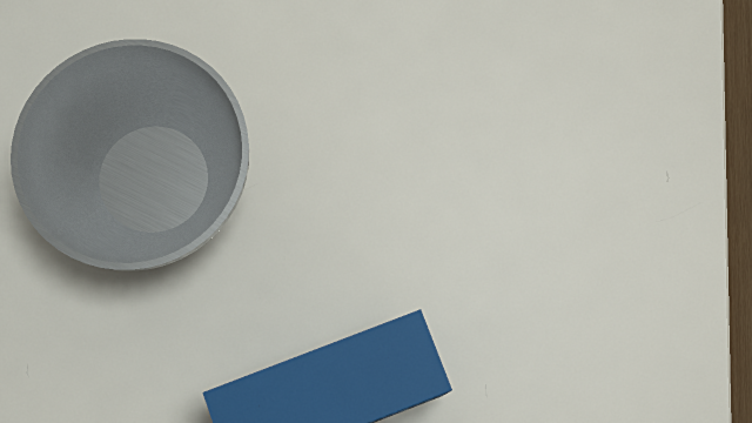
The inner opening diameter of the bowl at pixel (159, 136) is 127 mm.
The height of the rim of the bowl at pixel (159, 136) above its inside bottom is 67 mm.
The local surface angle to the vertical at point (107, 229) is 35 deg.
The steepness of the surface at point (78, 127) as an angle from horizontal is 61 deg.
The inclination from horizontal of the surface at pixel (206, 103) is 64 deg.
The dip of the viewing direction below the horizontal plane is 79 deg.
